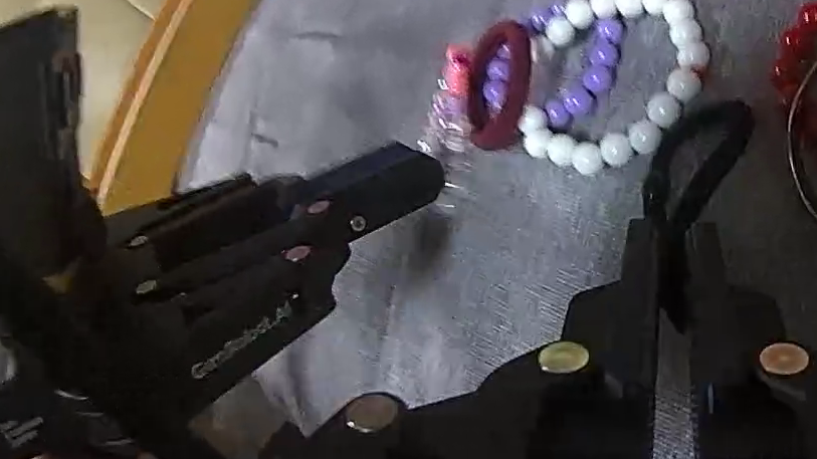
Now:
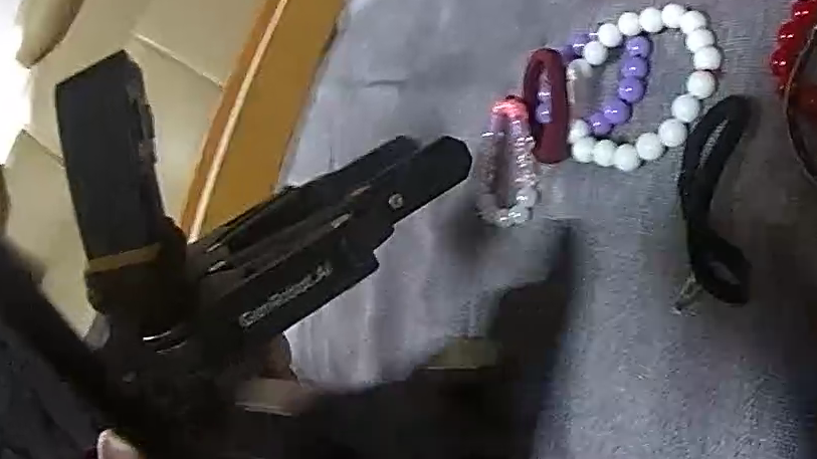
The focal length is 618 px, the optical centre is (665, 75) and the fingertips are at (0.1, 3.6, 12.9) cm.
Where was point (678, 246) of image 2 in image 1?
[644, 270]
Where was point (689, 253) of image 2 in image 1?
[659, 281]
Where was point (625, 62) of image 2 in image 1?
[593, 47]
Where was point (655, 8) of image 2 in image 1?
out of view
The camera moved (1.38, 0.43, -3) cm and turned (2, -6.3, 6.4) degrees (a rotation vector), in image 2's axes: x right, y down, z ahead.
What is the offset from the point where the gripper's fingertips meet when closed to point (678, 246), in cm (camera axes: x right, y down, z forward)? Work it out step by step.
Same point in image 1: (644, 270)
Lens distortion: small
Corrected for the turn = (644, 270) rotated by (-2, 6.3, -6.4) degrees = (736, 292)
Disparity in x = 736 − 678 = 58 px
Pixels from centre = 736 − 665 = 71 px
Depth = (focal length × move right − pixels from centre × move ahead) / disparity = (618 × 1.38 − 71 × (-3)) / 58 = (852.84 − (-213)) / 58 = 1065.84 / 58 = 18.4 cm
Right of the camera = (x − centre x) × depth / focal length = (678 − 665) × 18.4 / 618 = 0.4 cm
Down from the camera = (y − centre y) × depth / focal length = (246 − 75) × 18.4 / 618 = 5.1 cm
Offset = (right, down, depth) − fingertips = (0.4, 5.1, 18.4) − (0.1, 3.6, 12.9) = (0.3, 1.5, 5.5) cm
Between the fingers? no
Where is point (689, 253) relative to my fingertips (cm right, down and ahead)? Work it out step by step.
Same point in image 1: (659, 281)
Lens distortion: small
Corrected for the turn = (659, 281) rotated by (-2, 6.3, -6.4) degrees = (752, 302)
Disparity in x = 752 − 689 = 63 px
Pixels from centre = 752 − 665 = 87 px
Depth = (focal length × move right − pixels from centre × move ahead) / disparity = (618 × 1.38 − 87 × (-3)) / 63 = (852.84 − (-261)) / 63 = 1113.84 / 63 = 17.7 cm
Right of the camera = (x − centre x) × depth / focal length = (689 − 665) × 17.7 / 618 = 0.7 cm
Down from the camera = (y − centre y) × depth / focal length = (253 − 75) × 17.7 / 618 = 5.1 cm
Offset = (right, down, depth) − fingertips = (0.7, 5.1, 17.7) − (0.1, 3.6, 12.9) = (0.6, 1.5, 4.8) cm
Between the fingers? no
